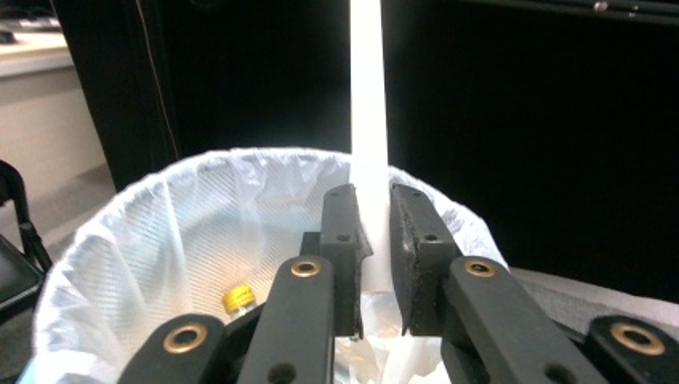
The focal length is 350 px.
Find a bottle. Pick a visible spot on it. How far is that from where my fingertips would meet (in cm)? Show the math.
Where the fingertips would meet: at (369, 215), depth: about 11.4 cm
Bottle: at (239, 301), depth: about 31.5 cm
Forward = object depth - fingertip depth = 31.5 - 11.4 = 20.1 cm
Right of the fingertips: about -10.0 cm
Down from the fingertips: about 9.2 cm
Total distance = sqrt(forward^2 + right^2 + down^2) = sqrt(20.1^2 + (-10.0)^2 + 9.2^2) = 24.3 cm
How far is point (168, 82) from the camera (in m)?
1.24
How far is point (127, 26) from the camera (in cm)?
107.5
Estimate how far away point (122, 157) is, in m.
1.28
